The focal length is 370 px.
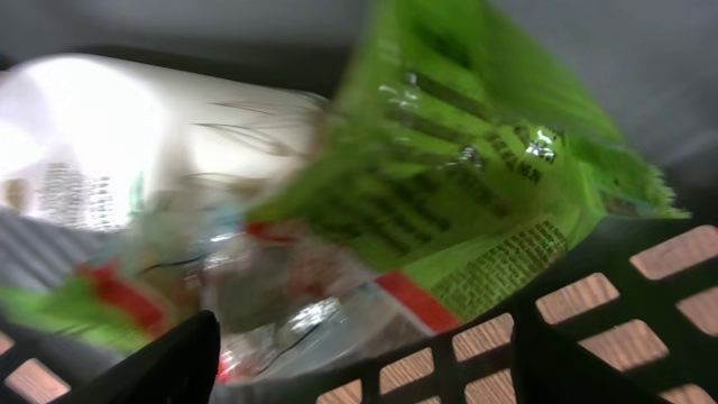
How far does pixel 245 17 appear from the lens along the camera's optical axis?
0.430 feet

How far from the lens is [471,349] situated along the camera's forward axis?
0.466ft

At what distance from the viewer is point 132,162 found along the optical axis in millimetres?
120

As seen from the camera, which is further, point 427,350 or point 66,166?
point 427,350

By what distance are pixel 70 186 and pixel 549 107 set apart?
0.168 m

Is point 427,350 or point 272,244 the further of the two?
point 427,350

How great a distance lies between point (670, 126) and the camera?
0.424 ft

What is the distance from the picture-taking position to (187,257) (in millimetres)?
120

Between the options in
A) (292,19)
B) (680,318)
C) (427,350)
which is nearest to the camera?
(680,318)

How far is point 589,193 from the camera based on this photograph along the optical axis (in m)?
0.129

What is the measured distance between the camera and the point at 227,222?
4.63 inches

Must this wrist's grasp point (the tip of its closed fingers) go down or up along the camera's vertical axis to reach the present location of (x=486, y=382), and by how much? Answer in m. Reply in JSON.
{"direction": "down", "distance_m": 0.030}

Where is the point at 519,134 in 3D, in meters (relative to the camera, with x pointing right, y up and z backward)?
(0.054, 0.023, -0.122)

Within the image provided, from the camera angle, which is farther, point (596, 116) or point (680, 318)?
point (596, 116)

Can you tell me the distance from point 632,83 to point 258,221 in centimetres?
13.7

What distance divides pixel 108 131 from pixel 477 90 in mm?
124

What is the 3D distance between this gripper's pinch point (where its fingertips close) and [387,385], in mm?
74

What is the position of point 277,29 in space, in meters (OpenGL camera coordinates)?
(-0.030, 0.063, -0.132)

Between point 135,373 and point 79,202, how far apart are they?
89mm

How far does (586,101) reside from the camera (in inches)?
5.10

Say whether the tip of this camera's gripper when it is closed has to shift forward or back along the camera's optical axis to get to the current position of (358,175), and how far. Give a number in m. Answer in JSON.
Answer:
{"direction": "forward", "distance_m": 0.020}

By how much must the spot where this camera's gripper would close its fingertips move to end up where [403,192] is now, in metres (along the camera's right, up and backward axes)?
(0.015, 0.037, -0.020)

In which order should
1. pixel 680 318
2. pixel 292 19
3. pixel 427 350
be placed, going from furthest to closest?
pixel 427 350
pixel 292 19
pixel 680 318

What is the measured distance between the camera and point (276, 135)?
11.7 centimetres

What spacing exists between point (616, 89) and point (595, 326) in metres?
0.082

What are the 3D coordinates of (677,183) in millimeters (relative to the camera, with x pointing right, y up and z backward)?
(118, 7, -135)

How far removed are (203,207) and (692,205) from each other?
169 millimetres
